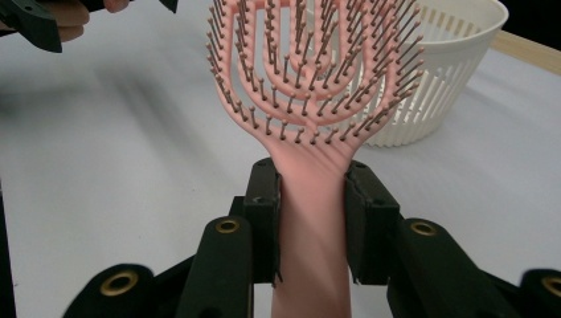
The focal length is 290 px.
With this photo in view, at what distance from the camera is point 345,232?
3.39 inches

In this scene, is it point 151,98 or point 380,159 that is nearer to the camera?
point 380,159

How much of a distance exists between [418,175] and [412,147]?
29mm

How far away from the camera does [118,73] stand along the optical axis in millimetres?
349

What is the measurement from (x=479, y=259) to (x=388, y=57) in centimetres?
16.8

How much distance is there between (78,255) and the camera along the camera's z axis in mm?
205

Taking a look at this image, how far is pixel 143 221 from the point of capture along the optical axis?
0.716 feet

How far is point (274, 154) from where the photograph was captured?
9.0cm

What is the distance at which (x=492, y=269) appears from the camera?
0.590ft

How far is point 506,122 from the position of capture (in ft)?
0.85

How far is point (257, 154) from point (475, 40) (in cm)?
17.4

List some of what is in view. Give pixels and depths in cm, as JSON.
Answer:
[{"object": "pink hairbrush", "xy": [311, 86], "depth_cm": 8.1}]

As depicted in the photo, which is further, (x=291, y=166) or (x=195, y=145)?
(x=195, y=145)

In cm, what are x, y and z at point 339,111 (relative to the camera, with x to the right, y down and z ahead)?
(1.7, -1.4, 8.4)

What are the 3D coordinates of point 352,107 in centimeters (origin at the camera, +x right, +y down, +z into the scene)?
(2.1, -1.5, 8.3)

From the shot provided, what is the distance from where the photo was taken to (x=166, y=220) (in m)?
0.22

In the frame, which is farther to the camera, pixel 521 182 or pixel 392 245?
pixel 521 182

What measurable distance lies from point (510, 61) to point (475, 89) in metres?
0.08
